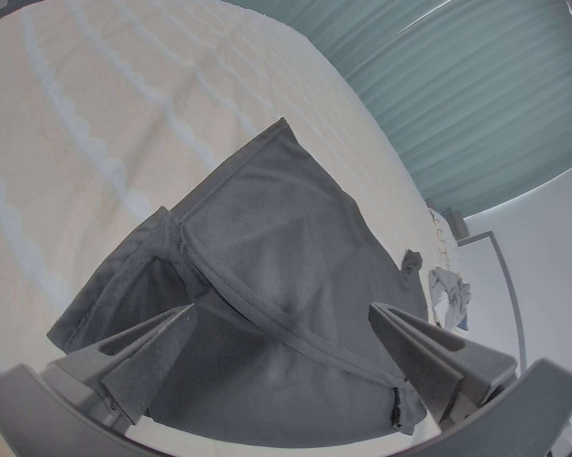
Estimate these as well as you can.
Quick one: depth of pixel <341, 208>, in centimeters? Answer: 26.5 centimeters.
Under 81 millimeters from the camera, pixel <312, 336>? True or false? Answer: False.
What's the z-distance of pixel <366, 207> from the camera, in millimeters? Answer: 358 millimeters.
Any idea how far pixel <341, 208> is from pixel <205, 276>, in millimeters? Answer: 208 millimeters.
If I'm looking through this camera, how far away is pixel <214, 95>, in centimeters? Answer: 18.2 centimeters.
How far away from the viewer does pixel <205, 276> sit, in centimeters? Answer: 11.7 centimeters.
